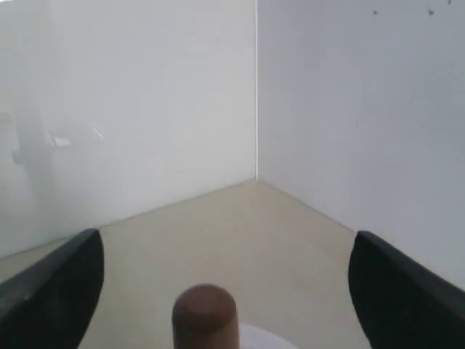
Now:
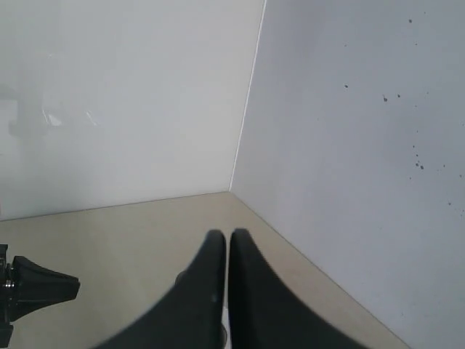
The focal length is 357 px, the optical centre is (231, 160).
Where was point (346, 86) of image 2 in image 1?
[372, 14]
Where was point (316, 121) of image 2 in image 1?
[342, 69]
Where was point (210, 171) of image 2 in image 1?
[229, 159]
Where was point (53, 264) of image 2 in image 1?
hidden
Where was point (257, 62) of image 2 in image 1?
[258, 22]
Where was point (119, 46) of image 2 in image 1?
[94, 30]
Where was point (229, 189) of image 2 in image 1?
[256, 177]
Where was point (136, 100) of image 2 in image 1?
[128, 90]
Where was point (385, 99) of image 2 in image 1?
[428, 15]
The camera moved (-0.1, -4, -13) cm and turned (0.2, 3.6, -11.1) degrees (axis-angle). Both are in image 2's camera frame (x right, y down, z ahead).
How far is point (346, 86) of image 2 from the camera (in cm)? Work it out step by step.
In image 1: (372, 14)
Lens distortion: small
With the camera's turn undone = (372, 14) rotated by (-0.2, -3.6, 11.1) degrees = (371, 46)
Shift in y = 46 − 86 = -40 px
Pixels from centre = 46 − 160 = -114 px
Depth = (focal length × move down − pixels from centre × move ahead) / shift = (357 × (-4) − (-114) × (-13)) / (-40) = (-1428 − 1482) / (-40) = -2910 / (-40) = 72.8 cm
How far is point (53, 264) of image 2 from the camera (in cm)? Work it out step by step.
In image 1: hidden, so can't triangulate
Estimated depth ≈ 70.9 cm
